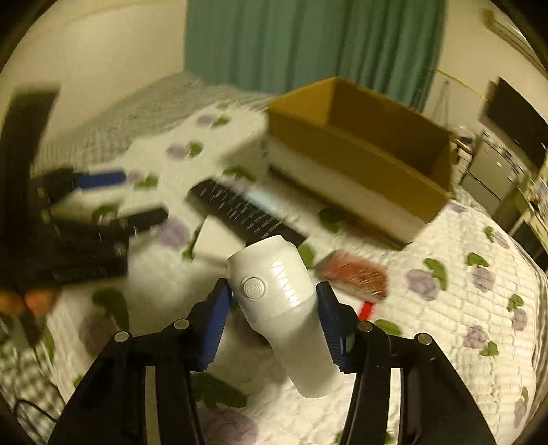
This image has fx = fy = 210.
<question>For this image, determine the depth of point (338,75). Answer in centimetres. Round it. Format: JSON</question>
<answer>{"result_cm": 161}</answer>
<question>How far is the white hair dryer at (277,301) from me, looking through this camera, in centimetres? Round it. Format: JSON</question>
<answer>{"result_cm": 10}</answer>
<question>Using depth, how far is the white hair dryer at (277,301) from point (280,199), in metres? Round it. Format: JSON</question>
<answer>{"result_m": 0.19}</answer>
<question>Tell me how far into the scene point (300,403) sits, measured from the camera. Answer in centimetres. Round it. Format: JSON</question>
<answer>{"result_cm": 11}</answer>
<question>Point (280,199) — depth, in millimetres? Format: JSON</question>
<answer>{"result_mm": 279}</answer>
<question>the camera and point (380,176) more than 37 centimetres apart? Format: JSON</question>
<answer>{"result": false}</answer>
